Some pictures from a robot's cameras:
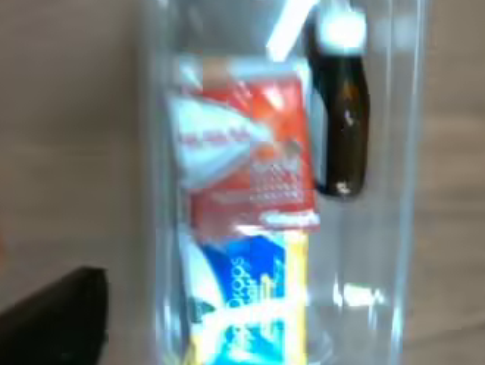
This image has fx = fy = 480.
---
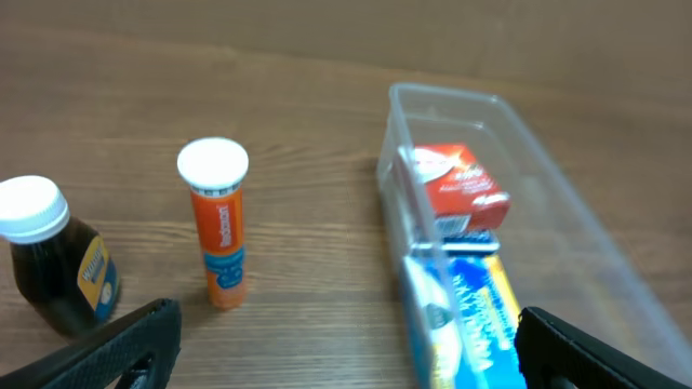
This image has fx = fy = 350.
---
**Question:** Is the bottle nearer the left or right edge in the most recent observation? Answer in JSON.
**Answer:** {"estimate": "left"}

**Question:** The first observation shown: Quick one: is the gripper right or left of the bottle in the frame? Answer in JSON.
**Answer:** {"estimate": "left"}

